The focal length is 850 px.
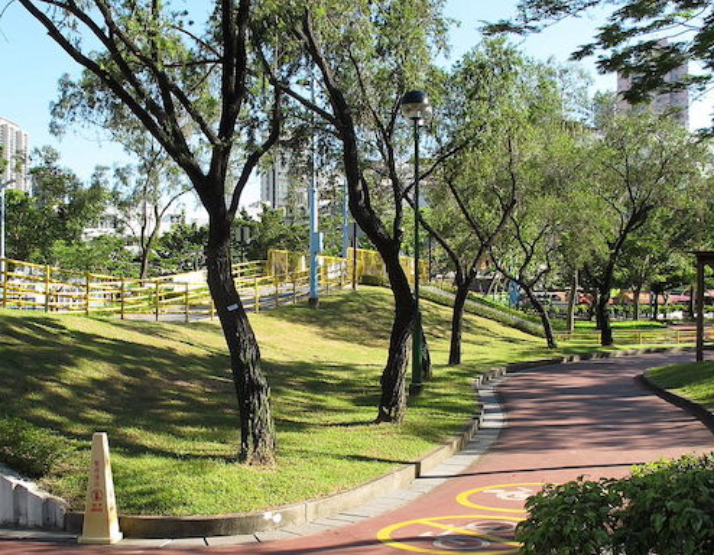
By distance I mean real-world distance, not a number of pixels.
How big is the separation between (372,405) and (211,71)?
7019 mm

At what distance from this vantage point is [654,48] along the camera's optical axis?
14.6 meters

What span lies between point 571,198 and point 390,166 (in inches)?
625

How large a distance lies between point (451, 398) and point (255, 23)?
913 centimetres

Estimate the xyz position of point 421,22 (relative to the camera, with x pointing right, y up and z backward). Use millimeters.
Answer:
(1270, 5023, -16816)

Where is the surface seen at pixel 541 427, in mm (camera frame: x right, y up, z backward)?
(3312, -2688, -15133)

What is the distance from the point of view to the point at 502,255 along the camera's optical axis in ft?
130

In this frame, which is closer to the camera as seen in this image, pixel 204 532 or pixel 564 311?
pixel 204 532

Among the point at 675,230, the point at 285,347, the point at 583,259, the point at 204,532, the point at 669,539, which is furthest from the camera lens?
the point at 675,230

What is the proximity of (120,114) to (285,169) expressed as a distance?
591 cm

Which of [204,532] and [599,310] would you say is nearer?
[204,532]

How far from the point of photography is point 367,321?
33.0m

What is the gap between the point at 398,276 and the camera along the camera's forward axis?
14.9 m

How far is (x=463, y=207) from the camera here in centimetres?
2632

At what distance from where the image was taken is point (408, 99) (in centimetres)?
1450

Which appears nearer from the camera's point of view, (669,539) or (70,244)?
(669,539)

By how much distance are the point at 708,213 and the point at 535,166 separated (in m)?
14.1

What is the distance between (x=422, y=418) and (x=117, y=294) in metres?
12.6

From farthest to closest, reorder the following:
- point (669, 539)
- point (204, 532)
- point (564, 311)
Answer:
1. point (564, 311)
2. point (204, 532)
3. point (669, 539)

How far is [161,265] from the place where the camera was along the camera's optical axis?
66.5 meters

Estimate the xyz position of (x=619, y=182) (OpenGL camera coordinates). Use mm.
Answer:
(10526, 3793, -33994)

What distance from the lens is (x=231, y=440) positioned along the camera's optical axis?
39.4 ft

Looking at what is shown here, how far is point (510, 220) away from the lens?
30.8m
